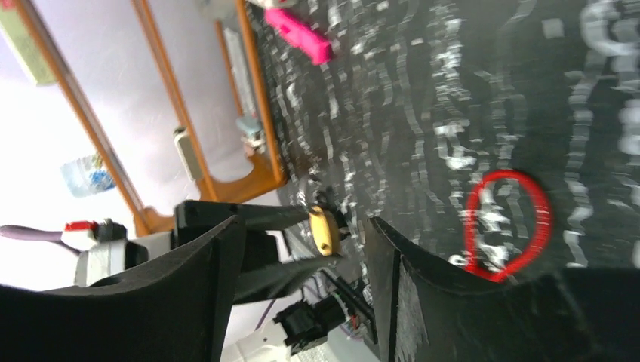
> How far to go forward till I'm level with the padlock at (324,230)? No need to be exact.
About 5 cm.
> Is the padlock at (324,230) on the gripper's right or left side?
Right.
